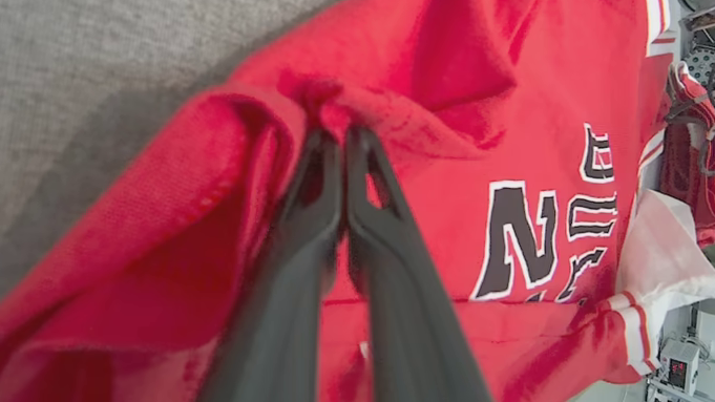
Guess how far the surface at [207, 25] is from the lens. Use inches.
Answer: About 3.5 inches.
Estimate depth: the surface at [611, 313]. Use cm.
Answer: About 28.1 centimetres.
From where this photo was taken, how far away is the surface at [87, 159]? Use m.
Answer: About 0.079 metres.
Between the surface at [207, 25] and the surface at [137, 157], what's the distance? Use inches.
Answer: About 1.1 inches.
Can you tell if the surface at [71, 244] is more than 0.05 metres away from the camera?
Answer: Yes.
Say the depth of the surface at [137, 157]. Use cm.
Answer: About 7.9 centimetres.
